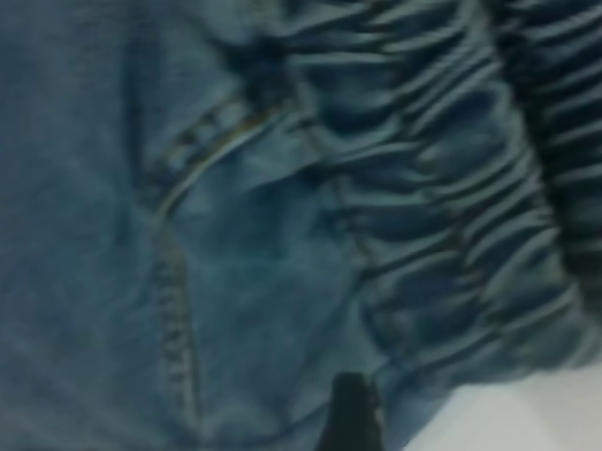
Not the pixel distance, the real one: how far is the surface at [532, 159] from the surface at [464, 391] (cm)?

Approximately 7 centimeters.

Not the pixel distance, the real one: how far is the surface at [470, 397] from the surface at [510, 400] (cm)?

Approximately 1 centimeter.

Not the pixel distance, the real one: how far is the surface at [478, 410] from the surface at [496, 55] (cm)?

Approximately 9 centimeters.

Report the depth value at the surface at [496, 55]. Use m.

About 0.15 meters from the camera.

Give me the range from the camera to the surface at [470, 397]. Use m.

About 0.19 meters.

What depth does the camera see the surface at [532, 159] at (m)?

It's roughly 0.16 meters from the lens.

